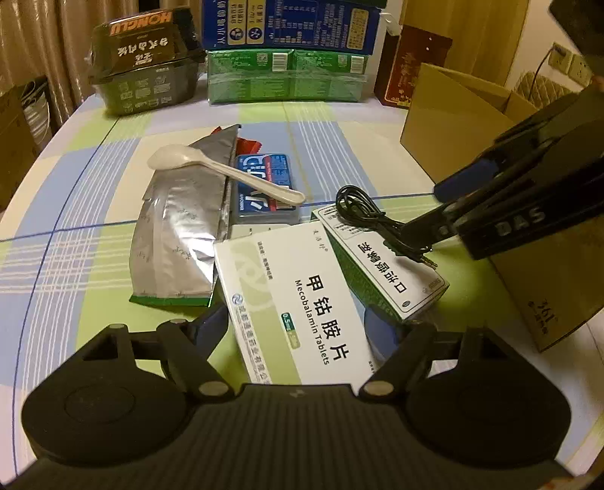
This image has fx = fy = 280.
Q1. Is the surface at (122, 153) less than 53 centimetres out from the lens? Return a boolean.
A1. true

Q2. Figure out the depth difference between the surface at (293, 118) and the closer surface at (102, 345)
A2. 32.4 centimetres

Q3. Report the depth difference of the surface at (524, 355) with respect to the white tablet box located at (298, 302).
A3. 3.2 centimetres

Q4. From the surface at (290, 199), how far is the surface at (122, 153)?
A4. 26.0 centimetres

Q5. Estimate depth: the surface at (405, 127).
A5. 35.8 centimetres

